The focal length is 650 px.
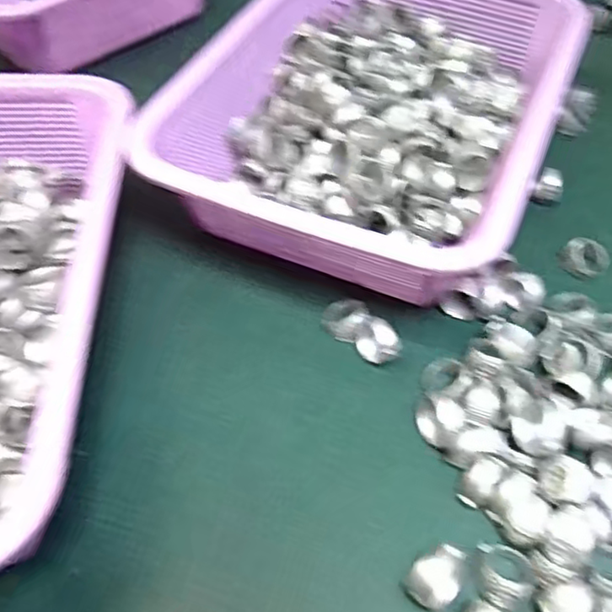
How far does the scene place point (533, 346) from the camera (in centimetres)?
36.1

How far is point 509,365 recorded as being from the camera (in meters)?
0.353

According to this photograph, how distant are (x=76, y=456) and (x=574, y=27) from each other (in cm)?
42.0

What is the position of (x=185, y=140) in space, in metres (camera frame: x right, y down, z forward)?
(-0.074, -0.103, 0.412)

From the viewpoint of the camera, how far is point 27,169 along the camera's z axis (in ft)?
1.365

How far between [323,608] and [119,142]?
27.0 centimetres

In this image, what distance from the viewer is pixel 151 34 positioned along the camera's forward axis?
58.5 cm

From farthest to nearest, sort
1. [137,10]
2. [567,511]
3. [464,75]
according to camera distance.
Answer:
[137,10], [464,75], [567,511]

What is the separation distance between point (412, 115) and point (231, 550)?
0.290 meters

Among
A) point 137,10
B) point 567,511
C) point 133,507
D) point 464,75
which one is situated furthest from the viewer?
point 137,10

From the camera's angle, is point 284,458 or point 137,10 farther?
point 137,10

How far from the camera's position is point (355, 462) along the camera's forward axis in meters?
0.337

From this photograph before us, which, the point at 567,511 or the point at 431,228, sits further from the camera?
the point at 431,228

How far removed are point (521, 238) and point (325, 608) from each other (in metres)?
0.321

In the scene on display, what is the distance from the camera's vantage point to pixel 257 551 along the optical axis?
315 millimetres

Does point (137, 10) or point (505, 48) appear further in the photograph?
point (137, 10)

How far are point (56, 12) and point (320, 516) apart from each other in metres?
0.408

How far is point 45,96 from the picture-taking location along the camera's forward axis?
423 mm

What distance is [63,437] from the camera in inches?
10.58

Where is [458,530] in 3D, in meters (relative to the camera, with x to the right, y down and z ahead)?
(0.073, 0.108, 0.310)

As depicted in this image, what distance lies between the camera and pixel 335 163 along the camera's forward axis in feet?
1.390

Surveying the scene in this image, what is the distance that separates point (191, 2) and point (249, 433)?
0.418 m

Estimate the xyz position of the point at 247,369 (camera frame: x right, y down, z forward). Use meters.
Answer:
(-0.033, 0.036, 0.377)
